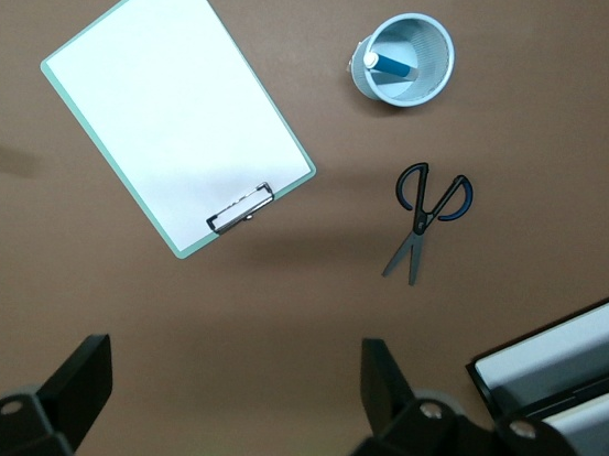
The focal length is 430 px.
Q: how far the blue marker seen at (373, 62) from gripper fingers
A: About 328mm.
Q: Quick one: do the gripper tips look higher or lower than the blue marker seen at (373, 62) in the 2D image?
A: The gripper tips are lower in the 2D image.
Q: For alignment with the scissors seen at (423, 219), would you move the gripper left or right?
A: For the scissors seen at (423, 219), it's right.
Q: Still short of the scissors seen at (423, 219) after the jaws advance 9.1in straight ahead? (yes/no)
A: yes
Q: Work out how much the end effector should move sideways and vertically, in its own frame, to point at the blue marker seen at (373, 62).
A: Move the gripper 115mm to the right and 157mm up.
